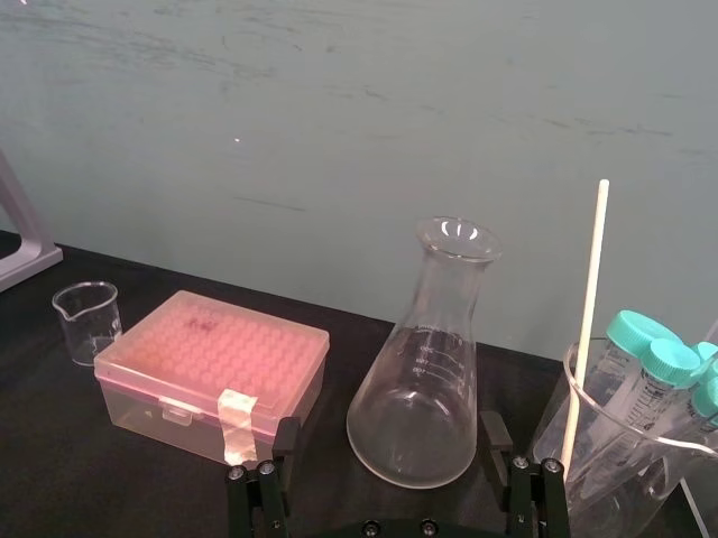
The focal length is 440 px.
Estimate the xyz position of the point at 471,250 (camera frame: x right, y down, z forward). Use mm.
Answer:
(53, -12, 215)

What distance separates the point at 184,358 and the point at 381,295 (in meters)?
0.457

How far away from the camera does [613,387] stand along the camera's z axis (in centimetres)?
24.0

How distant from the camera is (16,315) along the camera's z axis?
350 mm

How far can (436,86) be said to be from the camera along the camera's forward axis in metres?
0.533

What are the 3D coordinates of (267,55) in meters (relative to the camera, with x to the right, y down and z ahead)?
(-0.124, -0.284, 0.565)

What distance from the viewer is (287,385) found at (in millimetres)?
256

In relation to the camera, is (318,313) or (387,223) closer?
(318,313)

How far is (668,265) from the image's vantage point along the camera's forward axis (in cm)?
56.2

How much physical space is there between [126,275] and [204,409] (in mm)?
237

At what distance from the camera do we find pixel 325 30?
0.534 metres

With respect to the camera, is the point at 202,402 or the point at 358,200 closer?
the point at 202,402

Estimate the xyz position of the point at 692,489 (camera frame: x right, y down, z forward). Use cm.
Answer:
(21.1, 13.7, 28.2)

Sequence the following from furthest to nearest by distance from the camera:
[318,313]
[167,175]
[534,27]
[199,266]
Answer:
[199,266] → [167,175] → [534,27] → [318,313]

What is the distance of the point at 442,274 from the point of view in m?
0.213

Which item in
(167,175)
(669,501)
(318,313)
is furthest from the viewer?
(167,175)

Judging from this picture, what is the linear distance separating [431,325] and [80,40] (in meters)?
0.682

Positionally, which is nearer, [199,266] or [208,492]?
[208,492]

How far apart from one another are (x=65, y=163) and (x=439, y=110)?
24.09 inches

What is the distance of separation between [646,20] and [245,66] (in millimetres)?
467

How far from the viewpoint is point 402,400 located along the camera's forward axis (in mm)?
248

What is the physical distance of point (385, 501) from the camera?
25.4 centimetres

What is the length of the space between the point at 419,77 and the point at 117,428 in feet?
1.572
